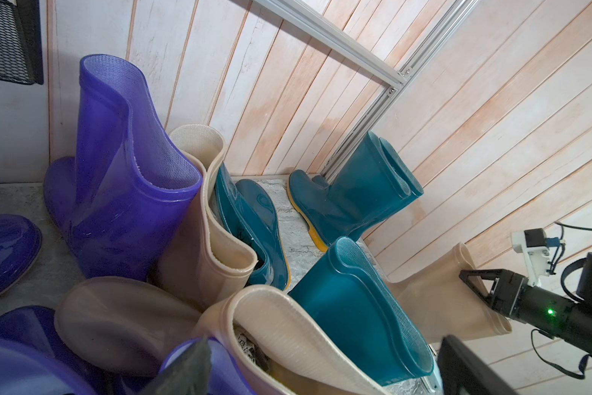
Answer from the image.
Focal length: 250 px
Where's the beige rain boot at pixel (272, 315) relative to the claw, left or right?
Left
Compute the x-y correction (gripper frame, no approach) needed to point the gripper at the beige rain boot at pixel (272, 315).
Left by 3.3 cm, down by 4.1 cm
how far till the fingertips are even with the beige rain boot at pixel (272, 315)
Approximately 4.9 cm
